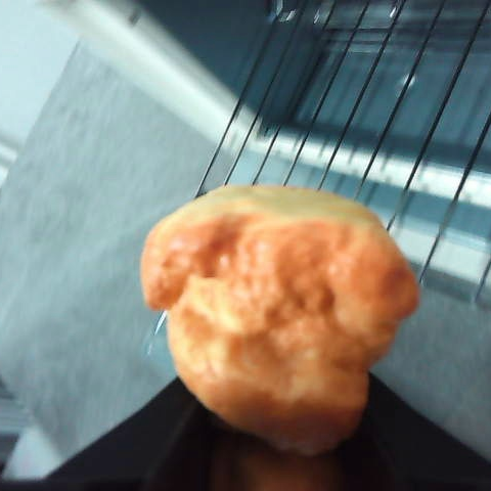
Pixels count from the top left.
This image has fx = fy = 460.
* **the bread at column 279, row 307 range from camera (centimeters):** 7.2
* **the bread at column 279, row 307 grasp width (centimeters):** 4.5
